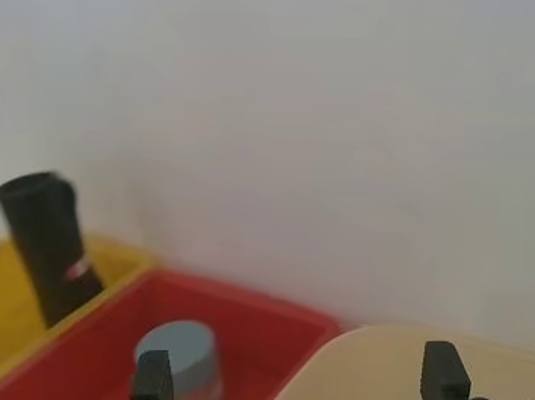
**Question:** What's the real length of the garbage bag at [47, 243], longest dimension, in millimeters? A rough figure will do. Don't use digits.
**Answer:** one hundred six millimetres

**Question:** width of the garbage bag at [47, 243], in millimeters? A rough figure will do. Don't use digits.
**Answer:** forty-six millimetres

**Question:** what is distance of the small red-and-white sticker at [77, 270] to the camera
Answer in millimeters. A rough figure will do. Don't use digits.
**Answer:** four hundred forty-eight millimetres

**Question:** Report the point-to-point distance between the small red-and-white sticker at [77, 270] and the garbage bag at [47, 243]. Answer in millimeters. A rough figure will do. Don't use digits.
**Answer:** thirty-four millimetres

